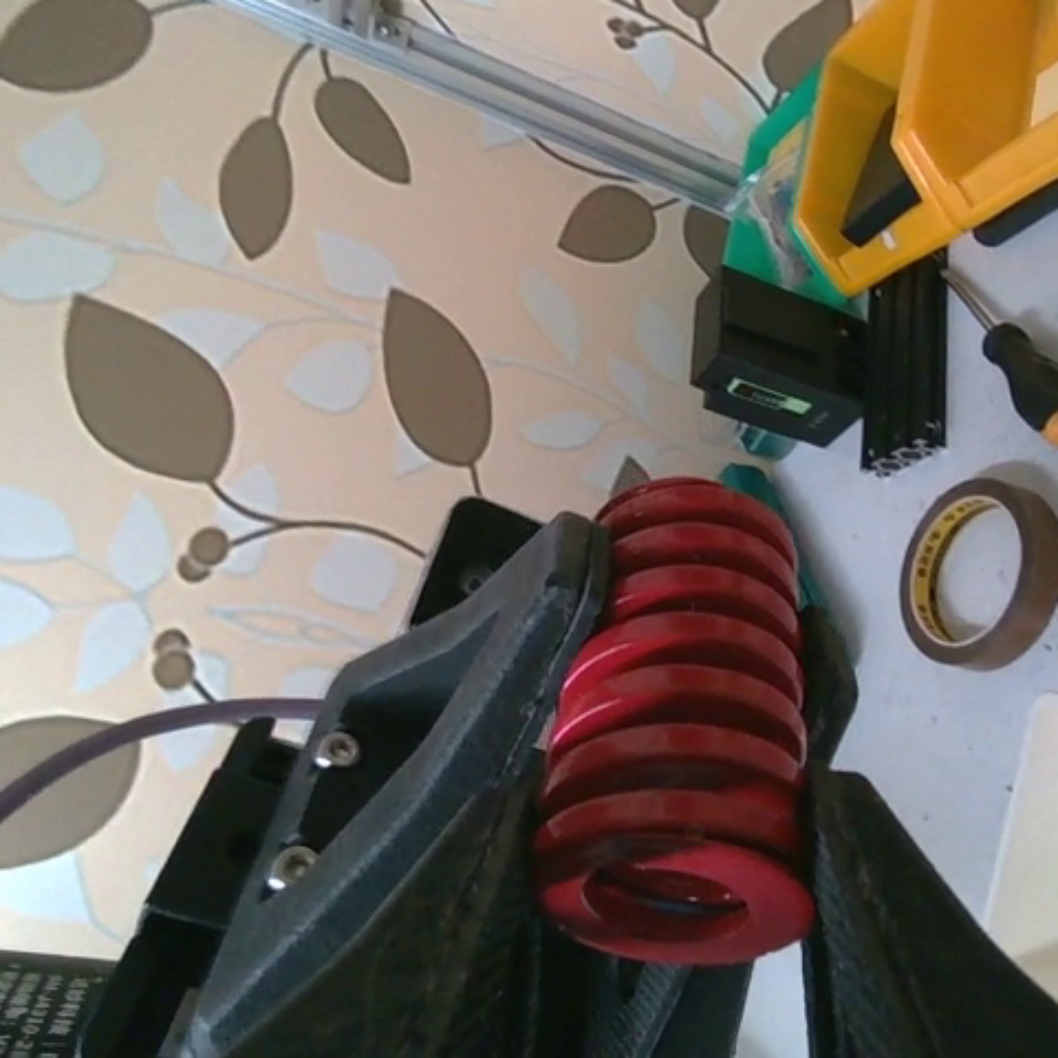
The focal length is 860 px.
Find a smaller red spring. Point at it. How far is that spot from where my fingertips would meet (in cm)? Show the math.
Where the fingertips would meet: pixel (654, 820), depth: about 9.6 cm
Smaller red spring: pixel (668, 843), depth: about 8.2 cm
Ahead = object depth - fingertip depth = 8.2 - 9.6 = -1.4 cm
Right of the fingertips: about 0.1 cm
Down from the fingertips: about -0.3 cm
Distance = sqrt(ahead^2 + right^2 + down^2) = sqrt((-1.4)^2 + 0.1^2 + (-0.3)^2) = 1.4 cm
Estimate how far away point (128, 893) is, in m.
0.591
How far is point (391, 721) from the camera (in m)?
0.144
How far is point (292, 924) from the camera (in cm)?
11.1
